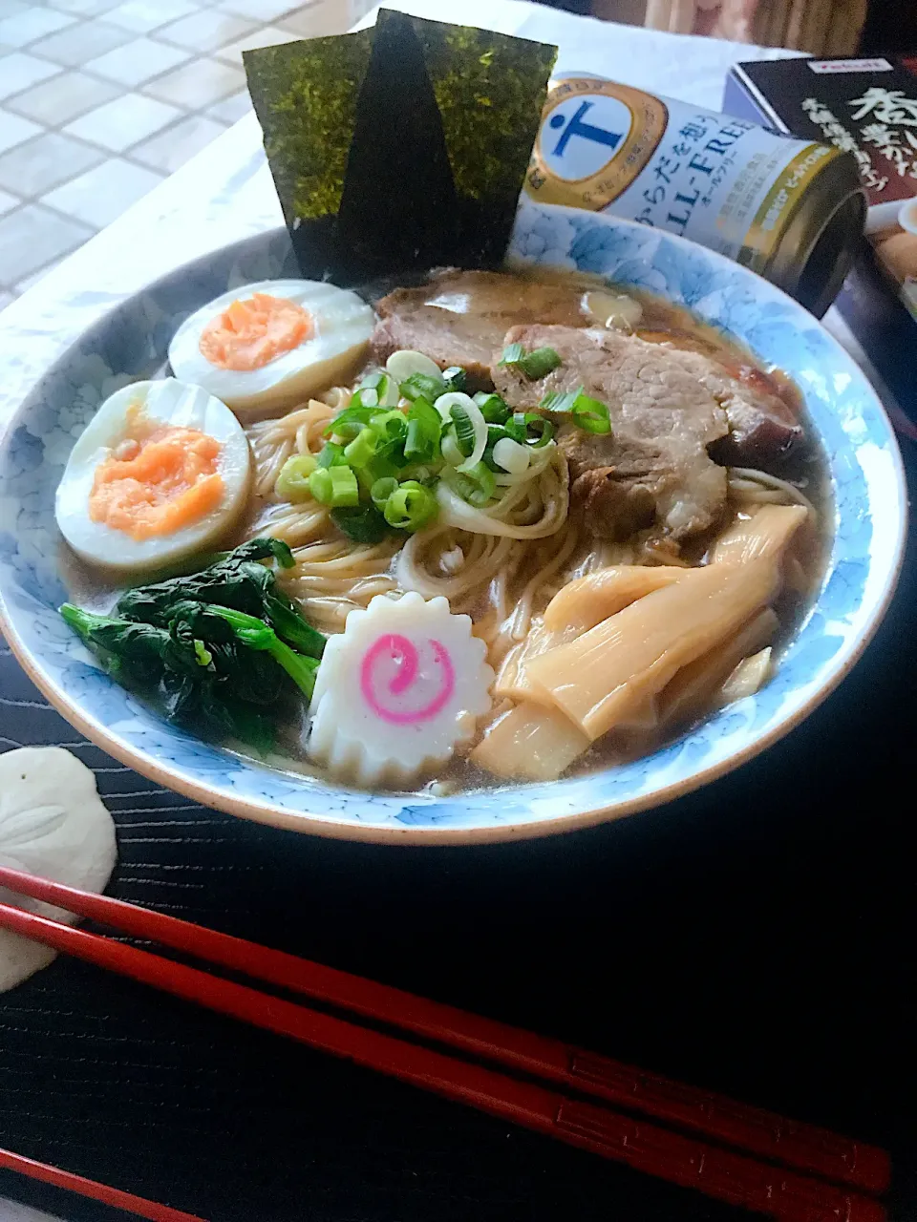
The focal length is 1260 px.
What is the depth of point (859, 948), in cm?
24.8
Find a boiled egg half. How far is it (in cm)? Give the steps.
Location: (274, 344)
Edges: (171, 363), (372, 324)
Span in the image = √((372 − 171)² + (363 − 324)²) = 205 px
Physical span ≈ 5.5 cm
Depth = focal length × physical span / span in the image = 1260 × 5.5 / 205 = 33.8 cm
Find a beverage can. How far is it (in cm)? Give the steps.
Location: (703, 181)
Edges: (542, 120), (860, 237)
Span in the image = √((860 − 542)² + (237 − 120)²) = 339 px
Physical span ≈ 9.4 cm
Depth = focal length × physical span / span in the image = 1260 × 9.4 / 339 = 34.9 cm
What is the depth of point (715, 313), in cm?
34.0
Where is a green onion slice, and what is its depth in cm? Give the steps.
Location: (465, 427)
Edges: (453, 391), (476, 465)
Span in the image = √((476 − 453)² + (465 − 391)²) = 77 px
Physical span ≈ 1.8 cm
Depth = focal length × physical span / span in the image = 1260 × 1.8 / 77 = 29.5 cm
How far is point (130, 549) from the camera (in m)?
0.290
